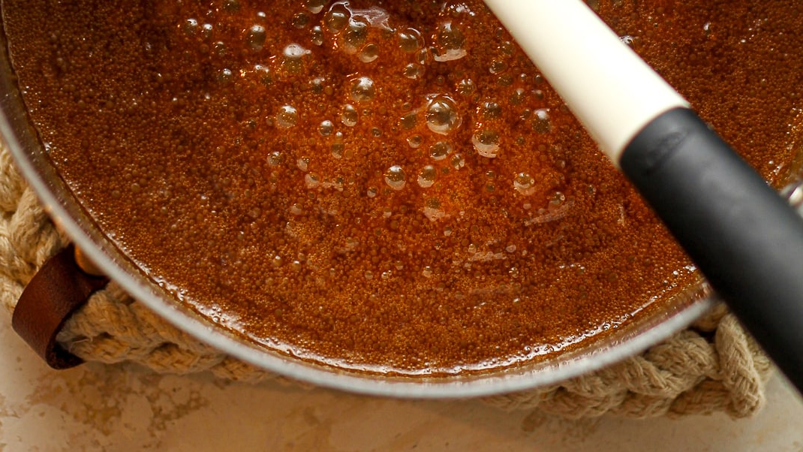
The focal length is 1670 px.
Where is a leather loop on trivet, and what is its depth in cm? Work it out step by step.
Pixel: (54, 305)
Edges: (37, 354), (73, 244)
Apparent size = sqrt((73 - 37)^2 + (354 - 244)^2) = 116 px
Actual size: about 3.1 cm
Distance = focal length * actual size / apparent size = 1670 * 3.1 / 116 = 44.6 cm
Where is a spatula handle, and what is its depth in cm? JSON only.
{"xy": [540, 12], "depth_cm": 39.5}
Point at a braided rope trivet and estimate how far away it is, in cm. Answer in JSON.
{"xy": [166, 347], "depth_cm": 46.0}
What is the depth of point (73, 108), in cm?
44.0
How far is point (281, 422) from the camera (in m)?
0.475
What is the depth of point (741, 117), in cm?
44.6
